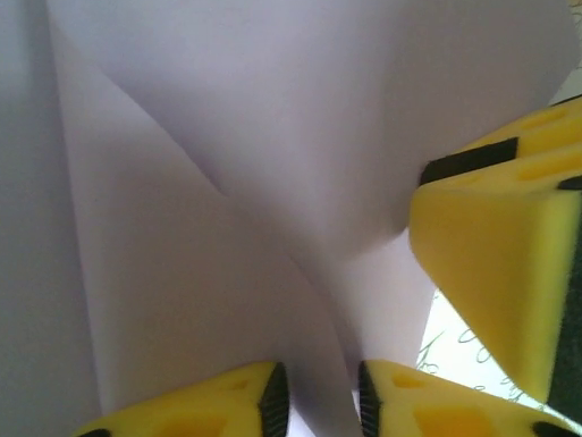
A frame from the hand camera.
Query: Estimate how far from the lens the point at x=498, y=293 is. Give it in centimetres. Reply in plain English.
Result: That's 6.9 cm.
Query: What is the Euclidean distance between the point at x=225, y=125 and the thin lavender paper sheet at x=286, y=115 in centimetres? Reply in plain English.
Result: ~1.2 cm
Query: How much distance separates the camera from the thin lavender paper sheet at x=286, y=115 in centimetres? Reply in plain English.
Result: 8.4 cm, roughly.
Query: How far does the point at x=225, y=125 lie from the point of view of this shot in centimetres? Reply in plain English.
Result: Its depth is about 7.9 cm.
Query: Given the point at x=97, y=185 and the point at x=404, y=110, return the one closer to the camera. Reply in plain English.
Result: The point at x=97, y=185 is nearer.
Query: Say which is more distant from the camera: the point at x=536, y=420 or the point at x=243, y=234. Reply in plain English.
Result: The point at x=243, y=234, by depth.
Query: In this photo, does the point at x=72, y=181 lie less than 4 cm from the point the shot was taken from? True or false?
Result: false
